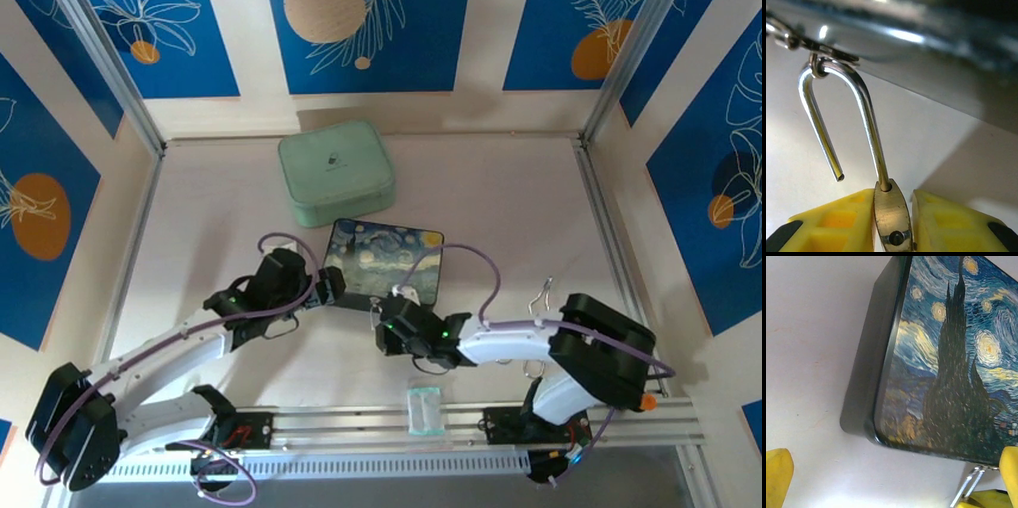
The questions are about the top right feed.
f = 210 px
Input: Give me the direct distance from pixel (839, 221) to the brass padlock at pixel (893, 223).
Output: 2.0cm
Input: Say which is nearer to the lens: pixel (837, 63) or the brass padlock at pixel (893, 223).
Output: pixel (837, 63)
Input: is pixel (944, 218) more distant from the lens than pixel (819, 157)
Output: no
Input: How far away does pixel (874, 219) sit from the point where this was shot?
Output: 8.2cm
